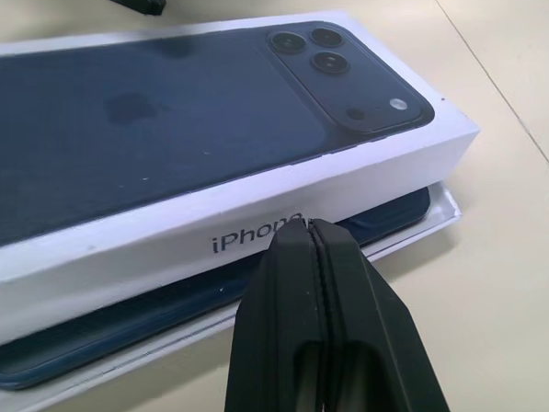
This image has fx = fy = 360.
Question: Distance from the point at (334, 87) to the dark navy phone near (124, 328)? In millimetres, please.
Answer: 107mm

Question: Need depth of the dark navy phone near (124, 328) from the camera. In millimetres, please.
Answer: 99mm

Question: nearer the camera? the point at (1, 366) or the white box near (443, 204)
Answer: the point at (1, 366)

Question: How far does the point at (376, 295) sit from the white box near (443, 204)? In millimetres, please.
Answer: 110mm

